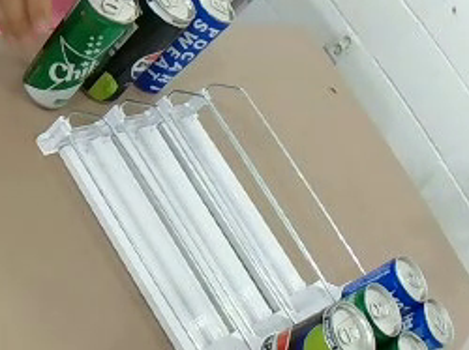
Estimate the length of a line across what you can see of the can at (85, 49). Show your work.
Actual size ~ 4.9 cm
Edges: (56, 30), (101, 61)
Apparent size = sqrt((101 - 56)**2 + (61 - 30)**2) = 55 px
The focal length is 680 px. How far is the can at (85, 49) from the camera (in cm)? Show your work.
Distance from the camera = focal length * actual size / apparent size = 680 * 4.9 / 55 = 60.6 cm
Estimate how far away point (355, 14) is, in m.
2.069
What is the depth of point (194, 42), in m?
0.714
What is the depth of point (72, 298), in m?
0.553
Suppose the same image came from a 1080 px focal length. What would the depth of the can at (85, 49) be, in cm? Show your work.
Distance from the camera = focal length * actual size / apparent size = 1080 * 4.9 / 55 = 96.2 cm
